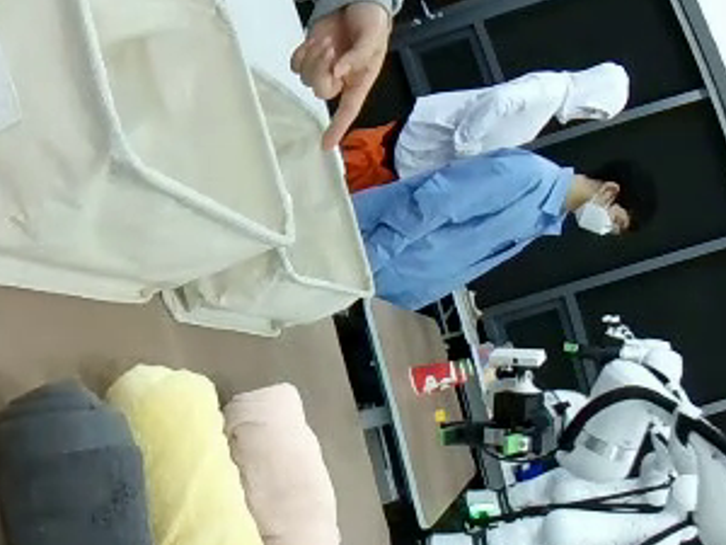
Does point <519, 54> appear deeper in the image than point <59, 238>? Answer yes or no.
=> yes
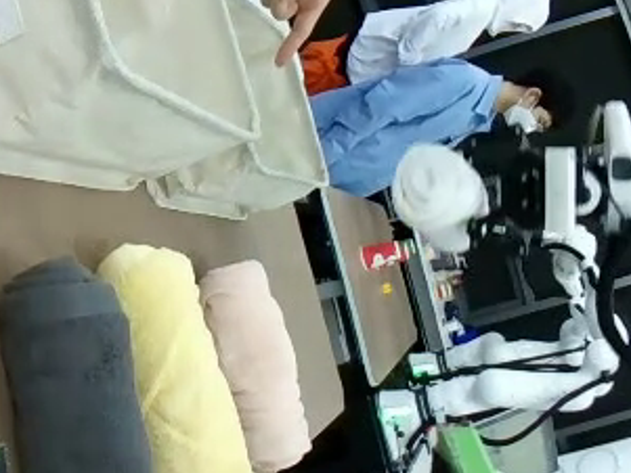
Does point <474, 384> appear deeper in the image than point <313, 375>? Answer yes or no.
=> yes
